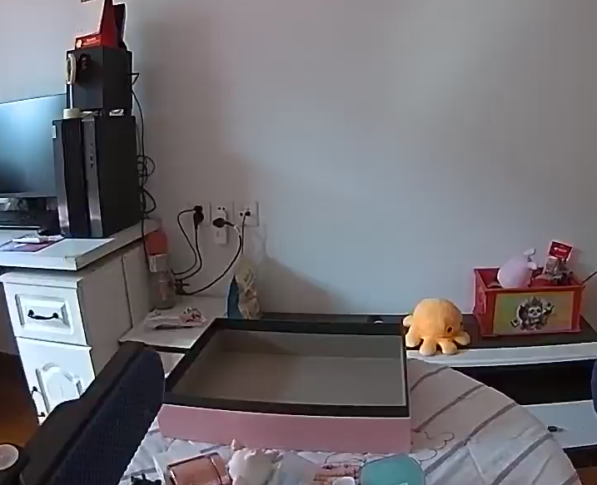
**How far from the camera would you say pixel <513, 384> is? Measure in metres.**
1.36 meters

**Estimate the distance between the camera and pixel <70, 156>. Measure in metres.**
1.45 meters

**From the camera, how far is pixel <267, 247>? Measure in metres.**
1.77 meters

**What's the camera's distance to pixel <475, 339>? Measure in metres.**
1.48 meters

**Check if pixel <327, 162> is closer to camera than pixel <153, 483>. (Y/N)**
N

**What's the length of the vector from pixel <327, 162> to pixel <475, 339>? Measure in metres.**
0.74 meters

**Quick one: depth of pixel <62, 18>? Measure in metres.**
1.74 meters

